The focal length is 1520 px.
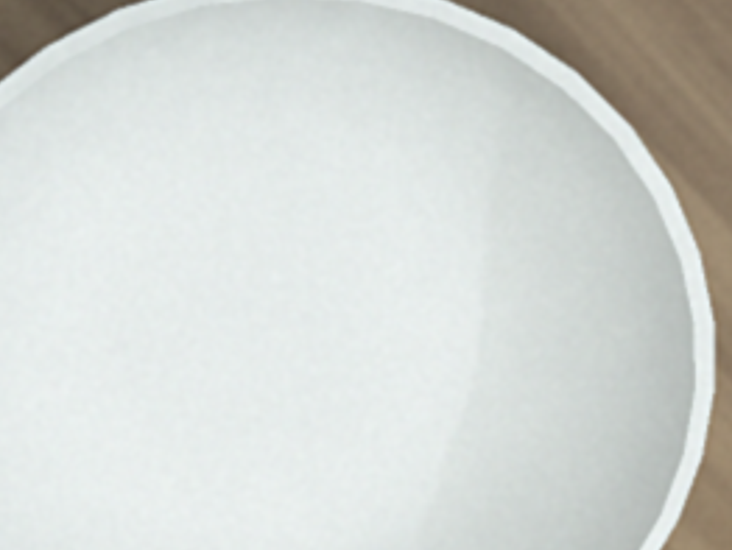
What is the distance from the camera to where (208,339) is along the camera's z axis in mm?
267

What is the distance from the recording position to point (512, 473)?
0.909 ft

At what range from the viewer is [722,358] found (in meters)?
0.283

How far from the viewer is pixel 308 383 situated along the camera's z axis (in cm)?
27.2

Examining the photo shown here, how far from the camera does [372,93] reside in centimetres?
24.9

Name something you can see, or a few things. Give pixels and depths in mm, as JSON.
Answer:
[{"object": "bowl", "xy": [286, 367], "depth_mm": 270}]
